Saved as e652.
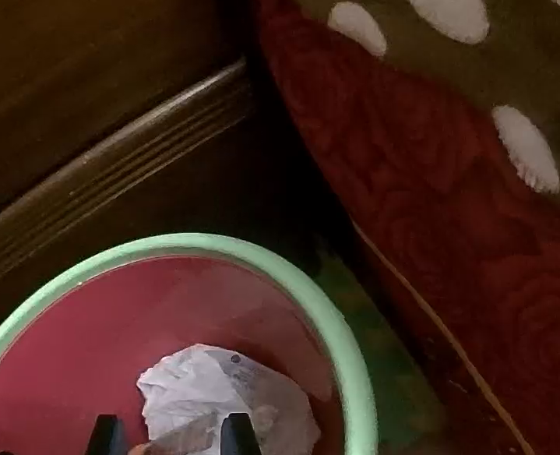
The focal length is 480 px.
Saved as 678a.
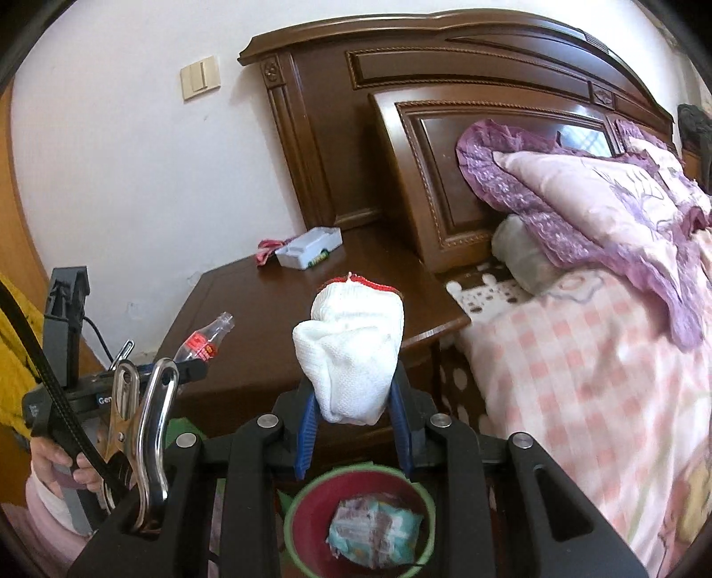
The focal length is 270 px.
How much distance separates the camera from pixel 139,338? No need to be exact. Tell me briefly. The distance between the lens and pixel 139,338 is 656 millimeters.
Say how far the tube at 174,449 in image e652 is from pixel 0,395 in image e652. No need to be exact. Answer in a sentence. The actual distance between the tube at 174,449 in image e652 and pixel 0,395 in image e652 is close to 168 millimeters.
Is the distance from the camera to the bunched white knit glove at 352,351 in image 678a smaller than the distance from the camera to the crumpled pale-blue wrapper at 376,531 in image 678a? yes
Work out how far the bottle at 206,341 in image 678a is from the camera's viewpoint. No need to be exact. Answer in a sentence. The image puts the bottle at 206,341 in image 678a at a depth of 228 millimeters.
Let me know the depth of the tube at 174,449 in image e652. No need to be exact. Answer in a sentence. Measured from the camera, the tube at 174,449 in image e652 is 369 millimeters away.
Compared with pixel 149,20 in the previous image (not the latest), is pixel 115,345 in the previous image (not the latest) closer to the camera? no
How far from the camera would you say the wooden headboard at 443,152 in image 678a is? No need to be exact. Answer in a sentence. The wooden headboard at 443,152 in image 678a appears at a camera distance of 406 millimeters.
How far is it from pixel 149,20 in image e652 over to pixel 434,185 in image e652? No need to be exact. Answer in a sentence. A straight line from pixel 149,20 in image e652 to pixel 434,185 in image e652 would be 170 millimeters long.
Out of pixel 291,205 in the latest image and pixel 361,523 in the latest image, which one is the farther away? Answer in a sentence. Comparing pixel 361,523 in the latest image and pixel 291,205 in the latest image, the more distant object is pixel 291,205 in the latest image.
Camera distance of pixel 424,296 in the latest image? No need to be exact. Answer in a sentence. The camera sees pixel 424,296 in the latest image at a depth of 336 millimeters.
